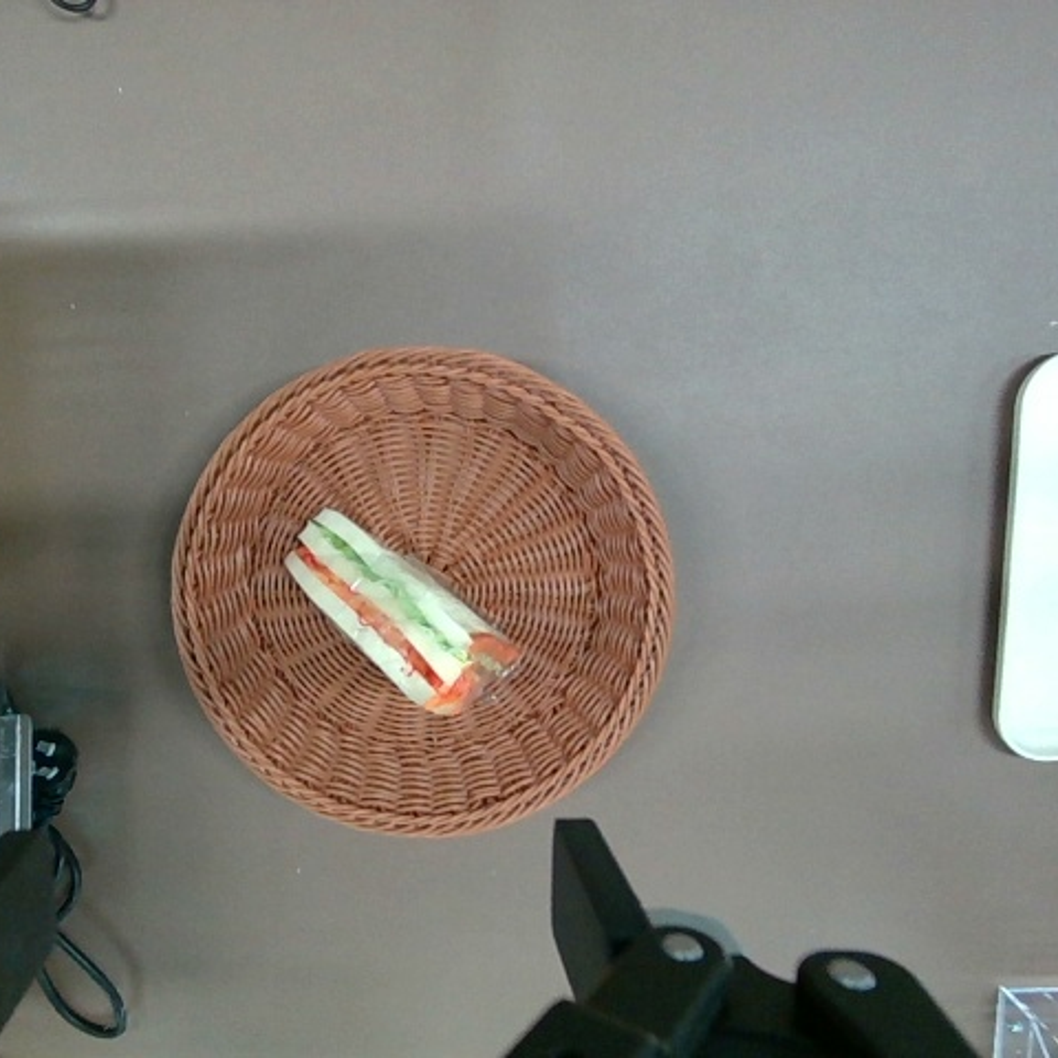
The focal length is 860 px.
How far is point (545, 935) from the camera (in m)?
0.594
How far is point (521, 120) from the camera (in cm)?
50.7
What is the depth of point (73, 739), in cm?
57.3
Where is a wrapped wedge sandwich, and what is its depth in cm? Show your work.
Pixel: (400, 613)
Opposite edges: (362, 651), (429, 571)
Span in pixels = sqrt((429 - 362)**2 + (651 - 571)**2) = 104 px
Real span ~ 5.7 cm
Depth = focal length * real span / span in pixels = 860 * 5.7 / 104 = 47.1 cm
